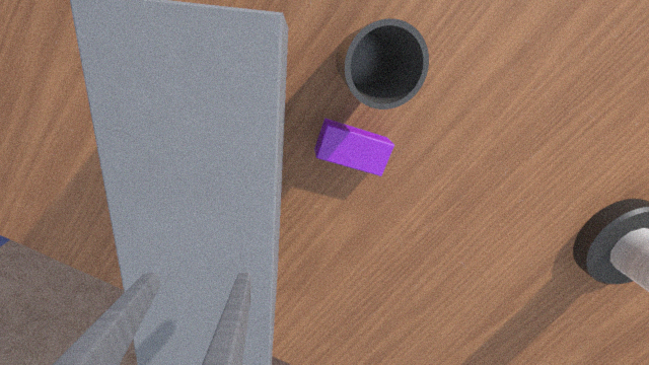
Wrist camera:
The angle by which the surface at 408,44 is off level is 87 deg.
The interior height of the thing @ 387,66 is 2.5 in.
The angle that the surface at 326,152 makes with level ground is 1 deg.
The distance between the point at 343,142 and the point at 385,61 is 2.6 in.
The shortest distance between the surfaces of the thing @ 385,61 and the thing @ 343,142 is 1.1 in.
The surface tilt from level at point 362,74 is 0 deg.
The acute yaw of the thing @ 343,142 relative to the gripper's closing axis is 18 deg.
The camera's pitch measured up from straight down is 24 deg.
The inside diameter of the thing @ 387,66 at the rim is 1.6 in.
